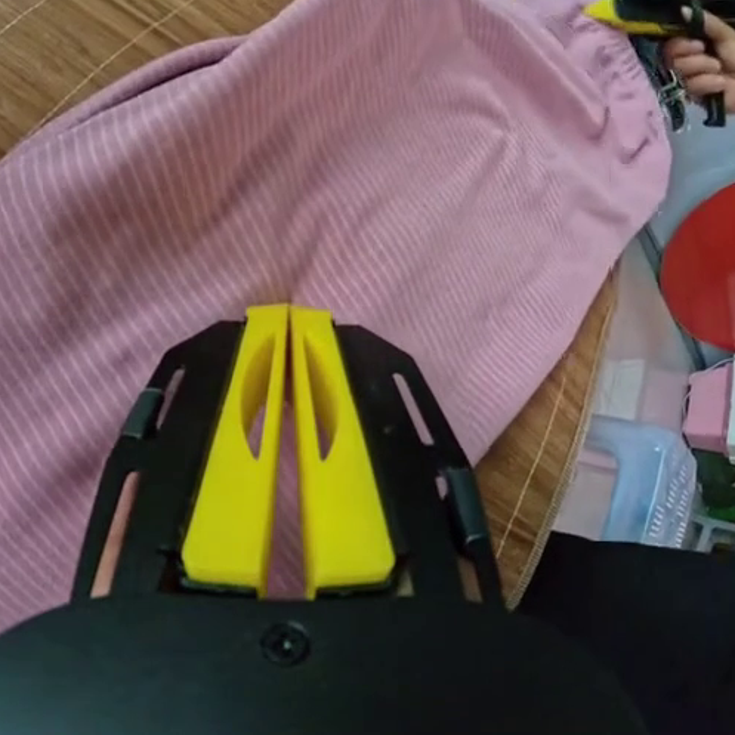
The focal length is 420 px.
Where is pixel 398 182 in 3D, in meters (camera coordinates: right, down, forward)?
(0.022, -0.111, 0.239)

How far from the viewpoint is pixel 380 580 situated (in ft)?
0.221

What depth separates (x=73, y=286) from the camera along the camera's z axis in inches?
5.54

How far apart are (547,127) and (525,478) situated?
12.24 inches

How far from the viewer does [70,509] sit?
5.58 inches

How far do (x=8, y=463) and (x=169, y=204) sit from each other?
0.133 m

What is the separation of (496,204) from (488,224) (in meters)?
0.021

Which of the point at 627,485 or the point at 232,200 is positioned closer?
the point at 232,200

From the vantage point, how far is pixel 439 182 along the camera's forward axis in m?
0.257

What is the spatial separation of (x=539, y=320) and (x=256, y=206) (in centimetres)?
21.6

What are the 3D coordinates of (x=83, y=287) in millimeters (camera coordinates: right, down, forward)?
(-117, -31, 143)

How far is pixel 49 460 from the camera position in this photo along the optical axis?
0.449 feet

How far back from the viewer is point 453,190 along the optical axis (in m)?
0.262

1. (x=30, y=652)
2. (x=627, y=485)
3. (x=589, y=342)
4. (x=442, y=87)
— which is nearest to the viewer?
(x=30, y=652)

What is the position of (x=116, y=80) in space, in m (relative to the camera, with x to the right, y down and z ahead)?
(-0.131, -0.156, 0.163)

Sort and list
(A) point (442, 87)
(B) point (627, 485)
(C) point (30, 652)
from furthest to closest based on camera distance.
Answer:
(B) point (627, 485), (A) point (442, 87), (C) point (30, 652)

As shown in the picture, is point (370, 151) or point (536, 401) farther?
point (536, 401)

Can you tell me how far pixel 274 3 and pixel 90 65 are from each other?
14.3 centimetres

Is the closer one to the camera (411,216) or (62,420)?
(62,420)

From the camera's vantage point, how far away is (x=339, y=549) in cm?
6.9

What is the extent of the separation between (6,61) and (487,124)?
332 mm

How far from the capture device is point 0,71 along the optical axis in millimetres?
125

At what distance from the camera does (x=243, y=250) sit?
0.183 m
